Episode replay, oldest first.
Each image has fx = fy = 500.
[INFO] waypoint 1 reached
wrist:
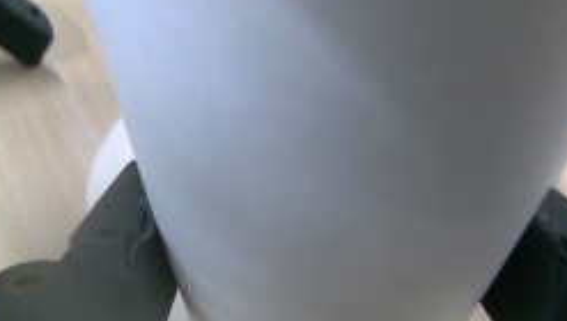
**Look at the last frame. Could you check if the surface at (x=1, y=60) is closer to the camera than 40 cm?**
Yes

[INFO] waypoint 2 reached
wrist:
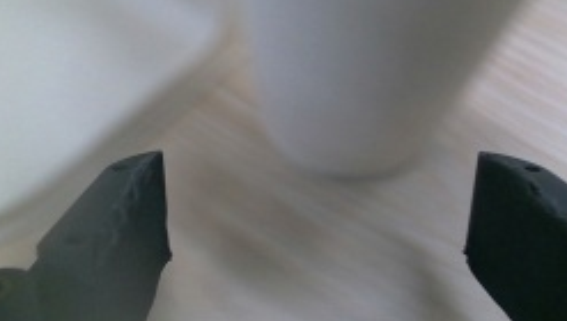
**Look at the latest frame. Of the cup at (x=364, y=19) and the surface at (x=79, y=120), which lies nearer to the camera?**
cup at (x=364, y=19)

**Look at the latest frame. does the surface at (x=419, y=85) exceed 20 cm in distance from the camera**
No

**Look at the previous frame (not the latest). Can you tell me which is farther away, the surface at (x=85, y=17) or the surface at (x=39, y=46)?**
surface at (x=85, y=17)

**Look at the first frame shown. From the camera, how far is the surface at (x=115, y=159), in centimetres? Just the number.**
16.0

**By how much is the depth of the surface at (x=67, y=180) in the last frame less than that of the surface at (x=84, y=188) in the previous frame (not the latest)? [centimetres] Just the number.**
2.8

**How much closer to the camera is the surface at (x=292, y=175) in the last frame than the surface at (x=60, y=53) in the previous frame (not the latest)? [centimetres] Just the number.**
6.6

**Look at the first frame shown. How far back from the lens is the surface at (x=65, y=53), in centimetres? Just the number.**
20.4

